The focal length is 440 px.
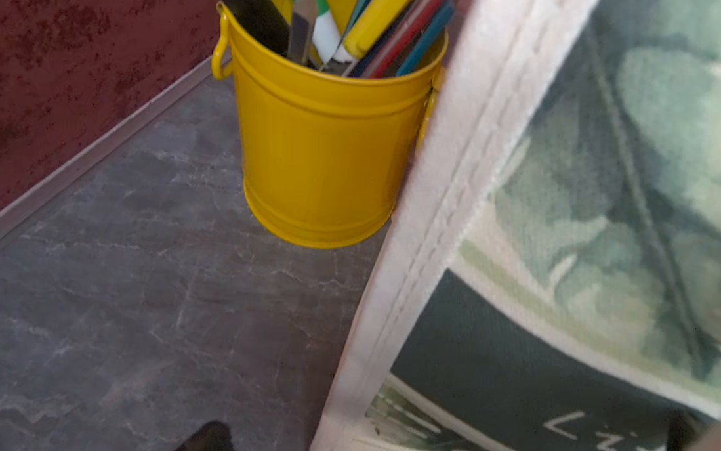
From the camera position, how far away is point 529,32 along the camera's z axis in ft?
0.18

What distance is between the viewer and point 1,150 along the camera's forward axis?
28.9cm

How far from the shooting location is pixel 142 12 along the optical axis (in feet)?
1.06

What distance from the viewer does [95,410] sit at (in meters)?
0.21

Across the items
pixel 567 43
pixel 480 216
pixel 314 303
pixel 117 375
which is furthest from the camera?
pixel 314 303

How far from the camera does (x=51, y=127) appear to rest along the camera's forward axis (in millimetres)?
309

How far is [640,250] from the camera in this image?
0.07 meters

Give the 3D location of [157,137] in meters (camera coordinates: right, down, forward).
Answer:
(-0.116, -0.050, 0.290)

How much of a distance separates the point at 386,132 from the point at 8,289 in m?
0.18

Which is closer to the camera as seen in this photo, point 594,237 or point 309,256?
point 594,237

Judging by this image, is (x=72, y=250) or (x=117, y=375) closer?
(x=117, y=375)

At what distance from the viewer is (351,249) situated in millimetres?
266

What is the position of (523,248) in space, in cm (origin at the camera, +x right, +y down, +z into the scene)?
(3.1, 0.4, 7.8)

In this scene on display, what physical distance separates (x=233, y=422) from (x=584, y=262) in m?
0.18

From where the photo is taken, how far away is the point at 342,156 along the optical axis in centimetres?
20.5

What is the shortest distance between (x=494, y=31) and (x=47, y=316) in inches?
9.45

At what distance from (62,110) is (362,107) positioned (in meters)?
0.22

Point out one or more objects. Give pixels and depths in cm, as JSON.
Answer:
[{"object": "yellow pen bucket", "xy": [323, 141], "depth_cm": 19.7}, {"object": "bag", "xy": [712, 126], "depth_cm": 5.3}]
